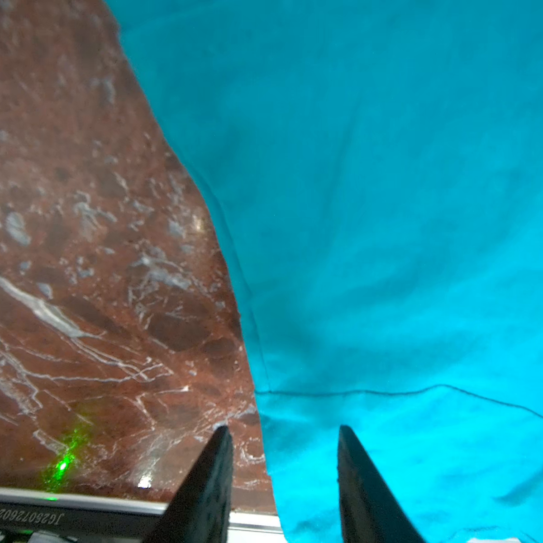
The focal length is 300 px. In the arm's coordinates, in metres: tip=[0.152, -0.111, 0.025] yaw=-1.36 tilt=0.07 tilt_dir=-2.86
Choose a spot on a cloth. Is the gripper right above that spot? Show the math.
Cloth: at (452, 166)
Spot straight below the gripper: (280, 402)
Gap right in the picture ≈ 0.040 m
Gap up in the picture ≈ 0.075 m
Picture right, in the arm's axes = (cos(yaw), sin(yaw)) = (cos(-1.36), sin(-1.36)) = (0.209, -0.978)
Picture up, in the arm's axes = (-sin(yaw), cos(yaw)) = (0.978, 0.209)
Move = gap right × picture right + gap up × picture up = 0.040 × (0.209, -0.978) + 0.075 × (0.978, 0.209) = (0.082, -0.023) m
New position = tip + move = (0.152, -0.111) + (0.082, -0.023) = (0.234, -0.134) m
Distance to move = √(0.082² + (-0.023)²) = 0.085 m
Lined up (within 0.02 m)? 0.085 ≥ 0.02, so no
